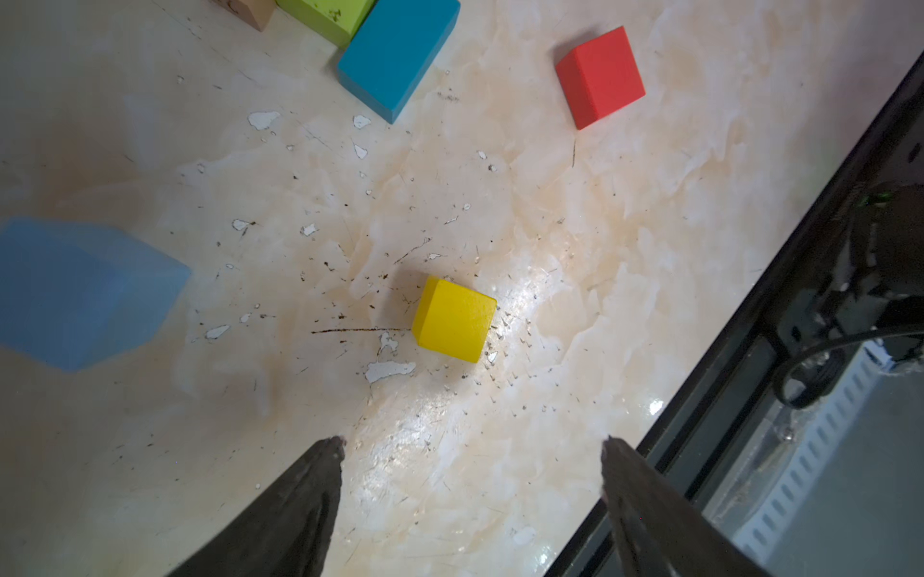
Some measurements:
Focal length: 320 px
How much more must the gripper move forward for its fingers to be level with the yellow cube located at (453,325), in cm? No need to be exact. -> 4 centimetres
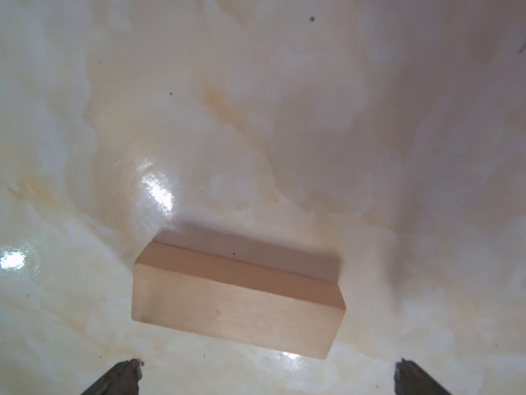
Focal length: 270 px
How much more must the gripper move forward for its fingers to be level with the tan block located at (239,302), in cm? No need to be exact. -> 1 centimetre
